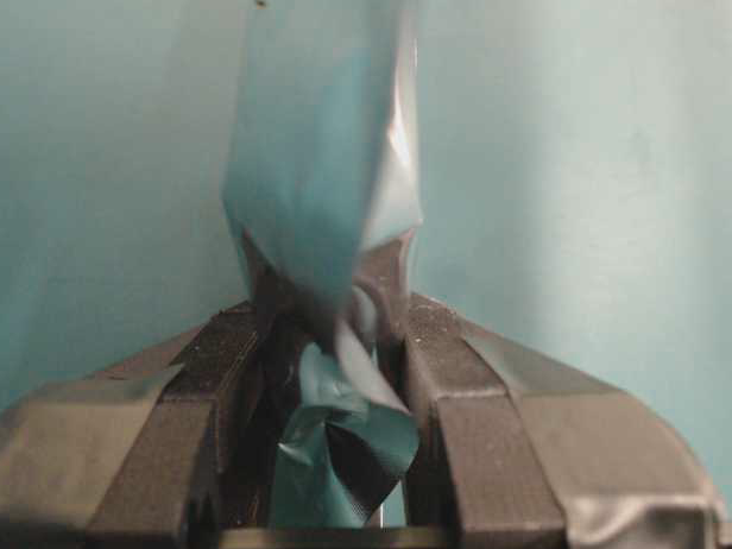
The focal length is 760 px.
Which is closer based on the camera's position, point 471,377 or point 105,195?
point 471,377

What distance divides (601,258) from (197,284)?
87mm

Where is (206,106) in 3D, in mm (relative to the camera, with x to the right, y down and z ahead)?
(-34, -36, 163)

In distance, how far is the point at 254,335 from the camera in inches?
4.58

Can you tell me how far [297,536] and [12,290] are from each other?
3.99 inches

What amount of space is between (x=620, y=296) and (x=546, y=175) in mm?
31

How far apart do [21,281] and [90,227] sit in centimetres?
1.7

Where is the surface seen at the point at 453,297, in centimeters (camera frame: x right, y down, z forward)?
(1.9, 0.5, 16.2)

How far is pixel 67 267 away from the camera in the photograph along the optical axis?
0.151m

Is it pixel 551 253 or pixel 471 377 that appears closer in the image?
pixel 471 377

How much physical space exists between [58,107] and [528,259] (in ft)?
0.347

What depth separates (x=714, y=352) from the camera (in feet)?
0.536

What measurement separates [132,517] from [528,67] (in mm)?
143

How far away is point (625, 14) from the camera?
183 millimetres

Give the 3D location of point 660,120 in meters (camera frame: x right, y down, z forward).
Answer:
(0.069, -0.036, 0.177)

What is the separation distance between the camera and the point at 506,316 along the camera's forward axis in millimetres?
162

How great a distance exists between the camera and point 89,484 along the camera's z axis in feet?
0.230

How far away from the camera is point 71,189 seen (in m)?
0.155

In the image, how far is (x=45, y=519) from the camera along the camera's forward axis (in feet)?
0.217

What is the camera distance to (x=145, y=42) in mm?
164
